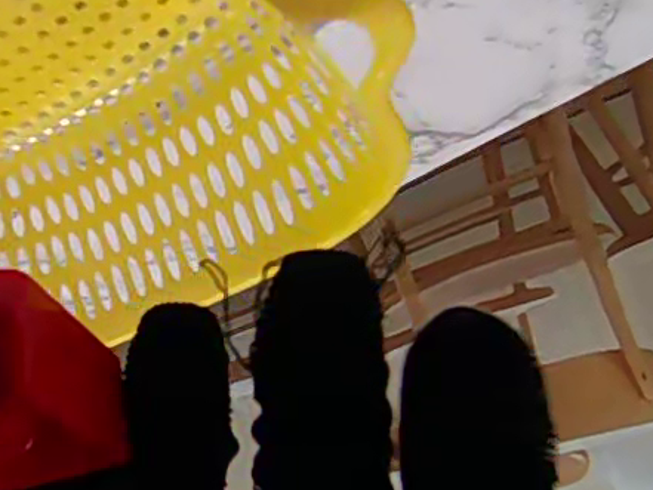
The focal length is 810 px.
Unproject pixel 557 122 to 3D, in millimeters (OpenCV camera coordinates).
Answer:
(163, -88, 676)

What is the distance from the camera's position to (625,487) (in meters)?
0.565

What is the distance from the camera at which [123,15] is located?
22.3 centimetres

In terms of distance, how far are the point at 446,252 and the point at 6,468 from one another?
584 millimetres

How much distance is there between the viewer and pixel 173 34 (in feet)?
0.768

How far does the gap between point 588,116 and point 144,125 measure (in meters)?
0.493

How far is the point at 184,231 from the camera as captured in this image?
0.251 metres

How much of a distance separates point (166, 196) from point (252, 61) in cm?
4.8

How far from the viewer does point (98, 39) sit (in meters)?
0.227

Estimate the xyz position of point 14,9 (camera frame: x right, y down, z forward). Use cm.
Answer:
(-8.1, -6.1, 20.6)

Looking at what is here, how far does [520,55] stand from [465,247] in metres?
0.361

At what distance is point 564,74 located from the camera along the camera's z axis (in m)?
0.340

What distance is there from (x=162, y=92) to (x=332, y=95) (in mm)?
56

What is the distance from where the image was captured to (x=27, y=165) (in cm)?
25.6

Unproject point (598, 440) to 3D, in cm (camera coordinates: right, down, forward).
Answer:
(17.6, 13.3, 58.3)

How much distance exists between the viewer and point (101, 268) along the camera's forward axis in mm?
258

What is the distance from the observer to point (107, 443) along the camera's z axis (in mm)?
117

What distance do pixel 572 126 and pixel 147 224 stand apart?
1.603 ft
